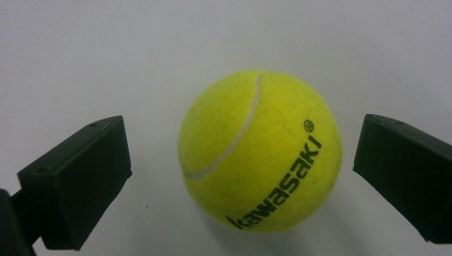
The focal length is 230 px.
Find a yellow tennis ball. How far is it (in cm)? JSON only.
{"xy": [260, 153], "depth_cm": 7.0}
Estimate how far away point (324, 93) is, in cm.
14.1
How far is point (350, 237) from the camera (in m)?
0.120
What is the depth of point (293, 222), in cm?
8.0
